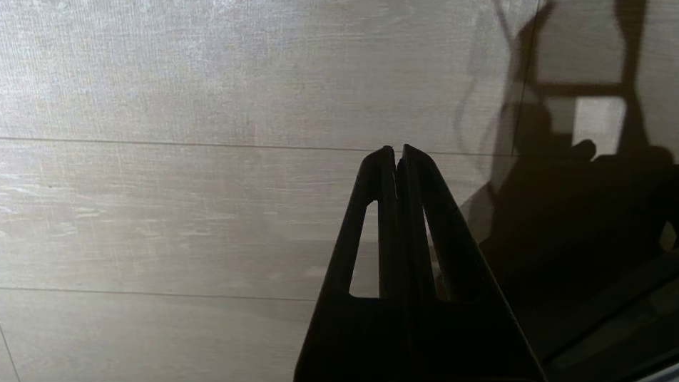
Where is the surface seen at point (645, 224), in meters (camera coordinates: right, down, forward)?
(0.341, 0.037, 0.505)

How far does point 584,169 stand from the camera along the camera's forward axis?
483 millimetres

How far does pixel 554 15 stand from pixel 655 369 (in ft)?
1.008

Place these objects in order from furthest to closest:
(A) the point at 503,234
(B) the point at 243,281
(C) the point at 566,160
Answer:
(B) the point at 243,281 → (A) the point at 503,234 → (C) the point at 566,160

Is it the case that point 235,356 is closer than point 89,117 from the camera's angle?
No

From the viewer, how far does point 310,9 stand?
1.413 ft

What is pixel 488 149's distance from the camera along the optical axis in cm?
48.0

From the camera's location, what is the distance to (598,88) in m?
0.446

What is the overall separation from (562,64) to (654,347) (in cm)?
26.8

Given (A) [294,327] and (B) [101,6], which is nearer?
(B) [101,6]

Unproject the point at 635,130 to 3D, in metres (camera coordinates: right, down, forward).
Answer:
(0.304, -0.062, 0.462)

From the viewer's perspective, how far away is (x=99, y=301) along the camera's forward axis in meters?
0.596

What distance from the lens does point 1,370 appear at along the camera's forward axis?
2.181 feet

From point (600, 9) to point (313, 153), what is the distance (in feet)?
1.006

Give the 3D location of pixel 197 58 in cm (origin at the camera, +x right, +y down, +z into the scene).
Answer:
(-13.8, -13.0, 45.6)

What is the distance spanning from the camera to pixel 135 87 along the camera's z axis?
47.2 cm

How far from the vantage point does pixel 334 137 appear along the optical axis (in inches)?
19.03

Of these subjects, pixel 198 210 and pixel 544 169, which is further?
pixel 198 210

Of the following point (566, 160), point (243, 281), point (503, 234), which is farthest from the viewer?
point (243, 281)

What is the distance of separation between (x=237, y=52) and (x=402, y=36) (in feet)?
0.522

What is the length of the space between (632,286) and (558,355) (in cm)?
7.5

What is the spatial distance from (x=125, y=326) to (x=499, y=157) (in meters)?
0.506

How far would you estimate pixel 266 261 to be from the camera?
553 mm
